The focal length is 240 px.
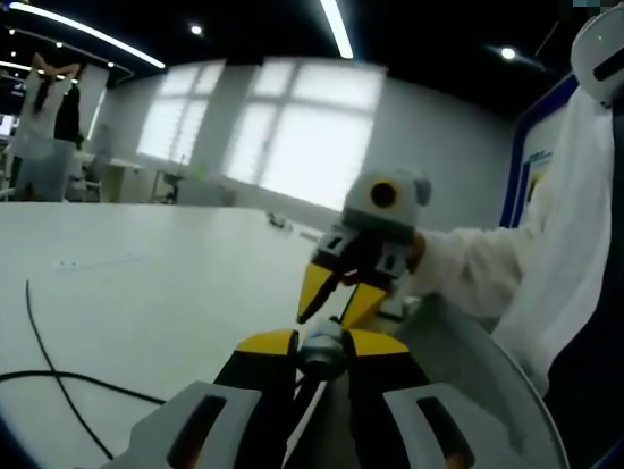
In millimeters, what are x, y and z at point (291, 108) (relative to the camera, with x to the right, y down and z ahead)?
(-246, -1414, 2439)

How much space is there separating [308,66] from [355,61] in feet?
1.863

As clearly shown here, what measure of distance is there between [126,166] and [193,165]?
0.958 metres

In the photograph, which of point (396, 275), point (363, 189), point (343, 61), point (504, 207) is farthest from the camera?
point (343, 61)

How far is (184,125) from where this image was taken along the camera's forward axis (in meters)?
2.830

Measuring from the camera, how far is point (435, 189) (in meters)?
2.129

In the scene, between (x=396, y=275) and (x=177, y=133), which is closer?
(x=396, y=275)

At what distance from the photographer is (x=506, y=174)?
1.873m

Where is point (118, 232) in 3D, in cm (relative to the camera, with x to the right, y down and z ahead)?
(-66.6, 0.3, 62.9)

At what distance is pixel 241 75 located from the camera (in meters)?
2.556

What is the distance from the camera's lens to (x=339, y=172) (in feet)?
7.819

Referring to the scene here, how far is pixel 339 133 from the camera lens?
233.8 centimetres

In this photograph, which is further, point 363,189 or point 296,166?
point 296,166

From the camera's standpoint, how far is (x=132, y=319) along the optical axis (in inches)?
12.91

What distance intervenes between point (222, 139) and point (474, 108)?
3.000 metres

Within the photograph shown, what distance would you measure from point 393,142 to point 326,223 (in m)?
1.083

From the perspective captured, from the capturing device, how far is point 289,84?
95.15 inches
